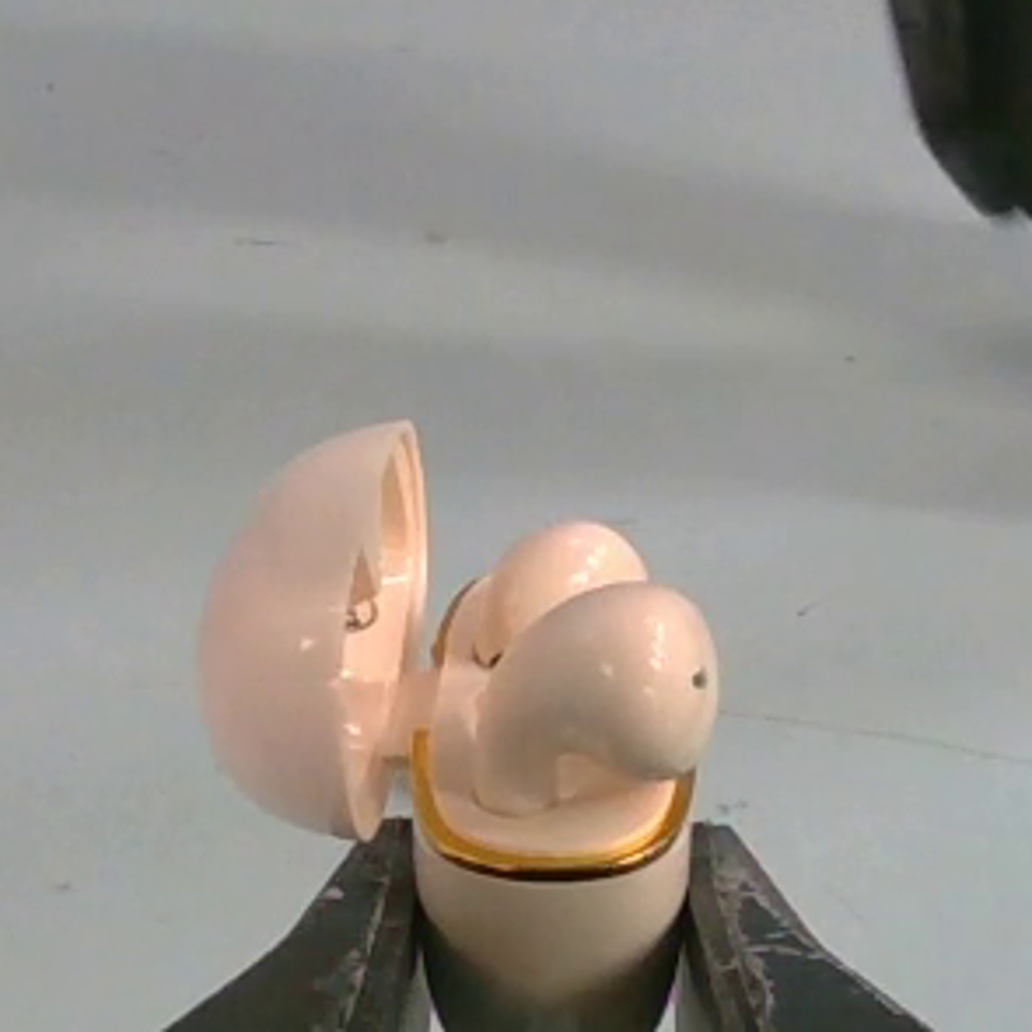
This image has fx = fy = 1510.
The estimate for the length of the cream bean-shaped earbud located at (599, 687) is 0.019 m.
